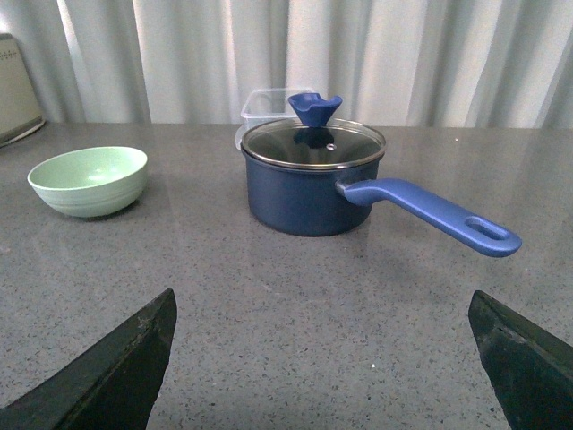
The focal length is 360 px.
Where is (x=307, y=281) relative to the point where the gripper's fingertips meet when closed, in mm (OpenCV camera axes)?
(12, 36, 236)

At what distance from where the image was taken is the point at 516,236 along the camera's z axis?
228mm

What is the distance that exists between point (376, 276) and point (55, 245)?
344mm

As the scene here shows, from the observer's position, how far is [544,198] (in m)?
0.49

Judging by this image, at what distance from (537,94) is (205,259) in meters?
0.78

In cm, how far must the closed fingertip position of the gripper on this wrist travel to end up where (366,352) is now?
19.1

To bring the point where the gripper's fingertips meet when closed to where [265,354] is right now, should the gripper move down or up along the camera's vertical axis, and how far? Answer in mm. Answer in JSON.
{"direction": "down", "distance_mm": 78}

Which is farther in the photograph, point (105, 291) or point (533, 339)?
point (105, 291)

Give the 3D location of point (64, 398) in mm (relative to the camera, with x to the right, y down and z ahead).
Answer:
(-39, 31, 61)

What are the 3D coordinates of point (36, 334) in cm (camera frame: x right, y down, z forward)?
(-20.0, 9.2, 28.1)

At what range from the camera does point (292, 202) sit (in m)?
0.38

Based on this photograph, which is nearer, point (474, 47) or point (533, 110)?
point (474, 47)

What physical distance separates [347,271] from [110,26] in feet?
2.28

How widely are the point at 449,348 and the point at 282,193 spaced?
21.0 centimetres

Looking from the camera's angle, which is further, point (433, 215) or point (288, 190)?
point (288, 190)

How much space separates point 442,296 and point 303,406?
16.5 centimetres

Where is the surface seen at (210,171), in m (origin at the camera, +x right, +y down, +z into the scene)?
(-0.120, -0.075, 0.562)

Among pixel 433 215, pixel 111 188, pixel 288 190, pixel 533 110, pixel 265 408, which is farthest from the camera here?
pixel 533 110

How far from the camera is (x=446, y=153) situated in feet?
2.08

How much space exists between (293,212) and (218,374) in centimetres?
18.7

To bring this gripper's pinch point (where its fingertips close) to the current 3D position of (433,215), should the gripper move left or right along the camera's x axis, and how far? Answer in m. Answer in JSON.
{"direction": "right", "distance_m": 0.099}

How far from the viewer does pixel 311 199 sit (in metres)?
0.37

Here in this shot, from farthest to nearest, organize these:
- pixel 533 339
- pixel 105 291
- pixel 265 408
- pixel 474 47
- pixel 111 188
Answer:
pixel 474 47
pixel 111 188
pixel 105 291
pixel 265 408
pixel 533 339

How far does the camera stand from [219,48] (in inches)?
28.47

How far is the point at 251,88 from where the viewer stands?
75.1 cm

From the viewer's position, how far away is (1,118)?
2.150 feet

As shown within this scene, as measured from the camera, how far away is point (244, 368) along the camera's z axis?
256 millimetres
